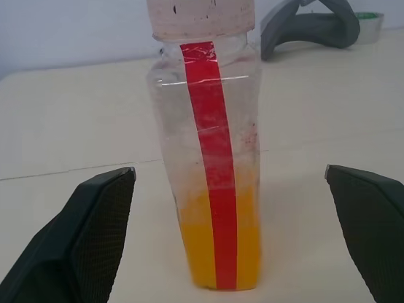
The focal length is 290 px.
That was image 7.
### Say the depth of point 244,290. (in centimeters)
Approx. 17.1 centimetres.

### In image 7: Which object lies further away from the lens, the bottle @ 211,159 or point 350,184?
The bottle @ 211,159.

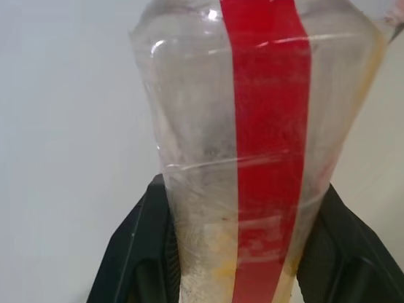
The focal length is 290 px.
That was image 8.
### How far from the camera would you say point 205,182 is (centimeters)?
Approx. 6.2 centimetres.

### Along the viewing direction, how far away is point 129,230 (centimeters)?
Approx. 6.3 centimetres.

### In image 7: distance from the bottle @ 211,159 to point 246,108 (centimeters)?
Approx. 2.7 centimetres.

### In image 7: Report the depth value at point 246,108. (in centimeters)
Approx. 12.2 centimetres.

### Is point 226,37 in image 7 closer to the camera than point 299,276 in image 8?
No.

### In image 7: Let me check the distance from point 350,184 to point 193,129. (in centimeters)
Approx. 6.3 centimetres.

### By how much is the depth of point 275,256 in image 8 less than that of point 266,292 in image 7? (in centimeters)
10.1 centimetres.

